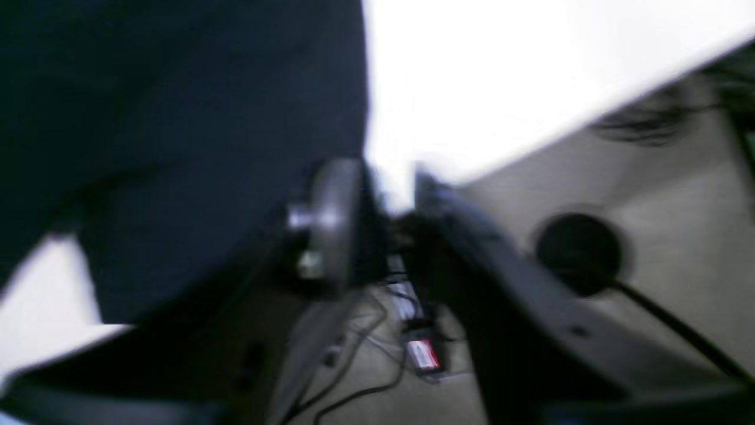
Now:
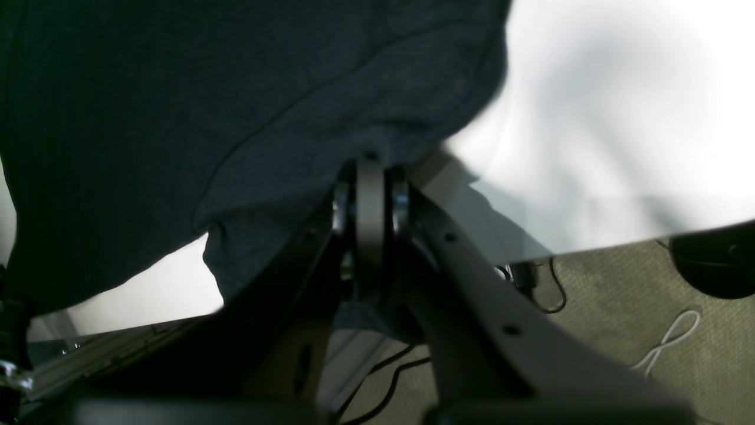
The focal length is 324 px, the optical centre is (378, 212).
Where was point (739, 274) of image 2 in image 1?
[582, 276]
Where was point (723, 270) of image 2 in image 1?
[571, 275]
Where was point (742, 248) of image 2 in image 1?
[579, 255]
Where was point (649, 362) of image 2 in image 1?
hidden
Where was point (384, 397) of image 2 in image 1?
out of view
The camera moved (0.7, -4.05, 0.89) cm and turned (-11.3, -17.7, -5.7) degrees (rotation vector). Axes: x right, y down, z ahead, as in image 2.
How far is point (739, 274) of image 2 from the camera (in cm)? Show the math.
Match in image 1: (582, 276)
Lens distortion: too large to triangulate
Estimated depth ~ 58.0 cm
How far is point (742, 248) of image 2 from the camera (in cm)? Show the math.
Match in image 1: (579, 255)
Lens distortion: too large to triangulate
Estimated depth ~ 56.8 cm
